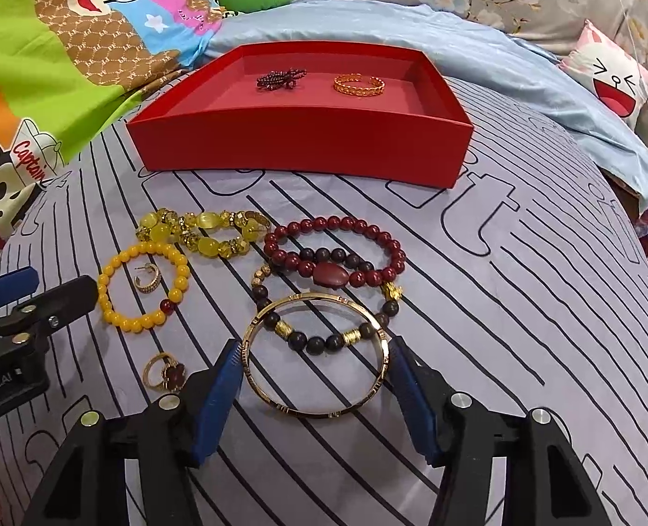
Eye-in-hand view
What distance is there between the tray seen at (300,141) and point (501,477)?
roughly 20.8 cm

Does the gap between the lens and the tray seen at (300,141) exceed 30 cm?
no

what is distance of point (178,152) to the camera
roughly 18.1 cm

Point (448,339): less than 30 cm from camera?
yes

